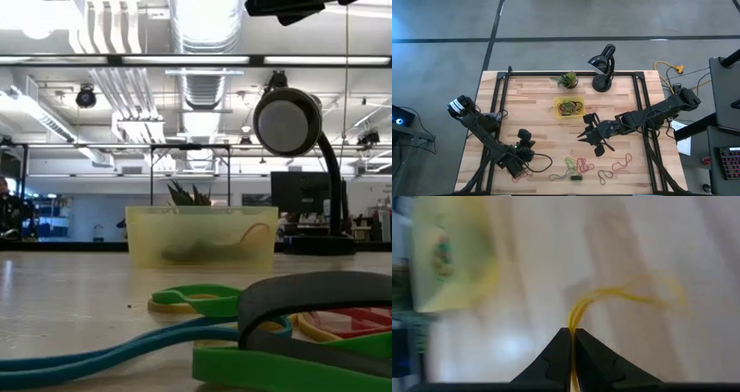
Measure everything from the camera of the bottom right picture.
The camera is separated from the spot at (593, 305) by 19.6 cm.
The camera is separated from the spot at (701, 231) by 14.9 cm.
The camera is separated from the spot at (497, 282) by 28.7 cm.
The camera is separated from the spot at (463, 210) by 28.3 cm.
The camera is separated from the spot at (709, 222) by 14.7 cm.
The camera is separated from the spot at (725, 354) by 13.8 cm.
